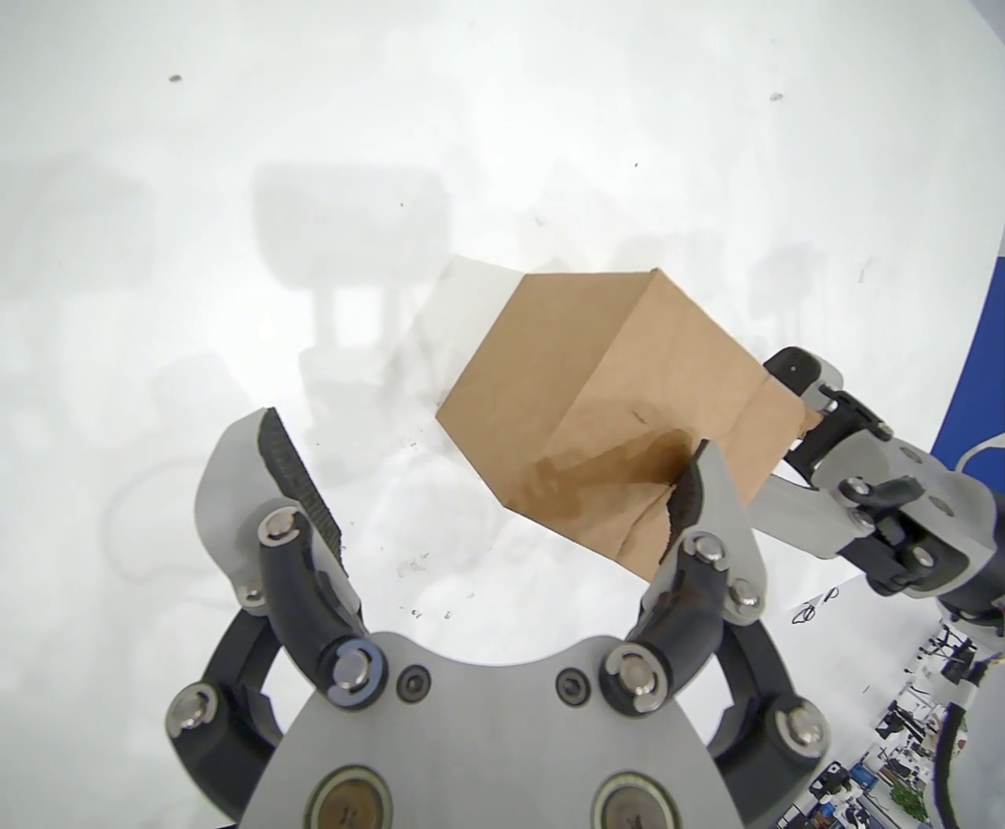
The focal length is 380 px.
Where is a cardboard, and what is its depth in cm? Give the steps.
Position in the image: (598, 381)
Endpoints: (520, 513), (705, 314)
Size in pixels = √((705 − 520)² + (513 − 314)²) = 272 px
True size ≈ 7.8 cm
Depth = focal length × true size ÷ size in pixels = 380 × 7.8 ÷ 272 = 10.9 cm
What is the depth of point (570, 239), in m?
0.17
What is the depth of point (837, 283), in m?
0.25
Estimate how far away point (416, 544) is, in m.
0.20
